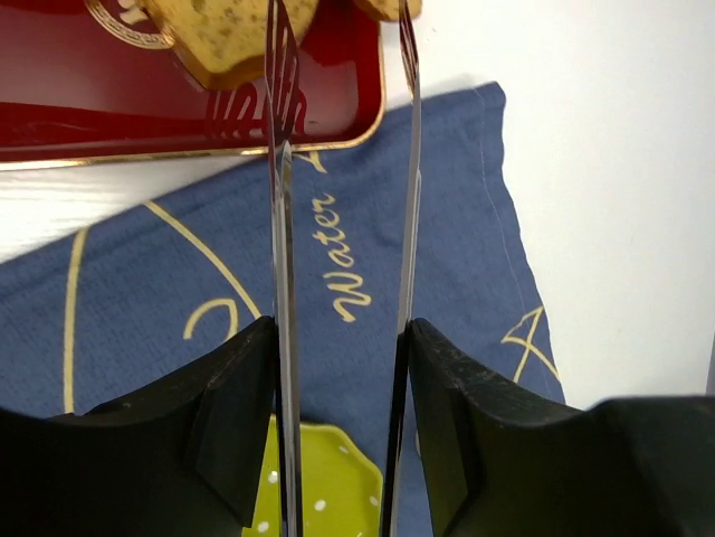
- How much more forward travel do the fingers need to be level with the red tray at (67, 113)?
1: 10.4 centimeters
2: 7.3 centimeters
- 1
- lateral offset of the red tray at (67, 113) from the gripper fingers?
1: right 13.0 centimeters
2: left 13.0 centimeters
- 2
